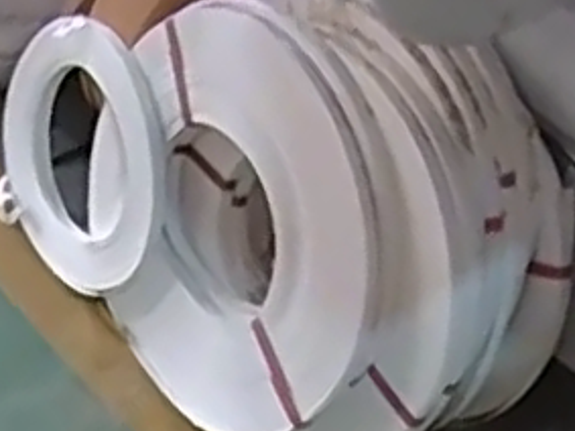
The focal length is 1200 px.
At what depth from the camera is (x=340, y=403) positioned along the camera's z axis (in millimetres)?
1051

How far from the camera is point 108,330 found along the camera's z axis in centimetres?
123.4

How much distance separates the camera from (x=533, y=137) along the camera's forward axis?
40.06 inches

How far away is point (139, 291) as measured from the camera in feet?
3.988

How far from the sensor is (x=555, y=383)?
123.2 cm

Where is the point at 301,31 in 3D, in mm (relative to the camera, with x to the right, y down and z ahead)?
(12, -160, 1042)

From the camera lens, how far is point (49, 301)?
49.68 inches

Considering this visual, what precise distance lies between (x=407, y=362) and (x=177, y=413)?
279mm

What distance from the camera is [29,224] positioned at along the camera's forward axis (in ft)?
4.359

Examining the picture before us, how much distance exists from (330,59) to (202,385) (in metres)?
0.353

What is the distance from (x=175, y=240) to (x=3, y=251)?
24.0 centimetres

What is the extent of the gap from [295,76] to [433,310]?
0.765ft

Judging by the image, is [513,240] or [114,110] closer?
[513,240]

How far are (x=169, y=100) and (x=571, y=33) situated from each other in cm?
39.2

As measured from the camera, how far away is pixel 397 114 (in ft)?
3.236

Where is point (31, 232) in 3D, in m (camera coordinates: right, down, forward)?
(-0.283, 0.019, 1.322)

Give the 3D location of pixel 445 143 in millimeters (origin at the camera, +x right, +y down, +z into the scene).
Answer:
(128, -58, 975)

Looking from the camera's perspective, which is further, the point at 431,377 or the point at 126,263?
the point at 126,263

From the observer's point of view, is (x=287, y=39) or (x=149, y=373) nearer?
(x=287, y=39)

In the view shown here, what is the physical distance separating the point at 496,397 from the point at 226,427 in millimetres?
259

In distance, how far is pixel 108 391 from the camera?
118.4 cm
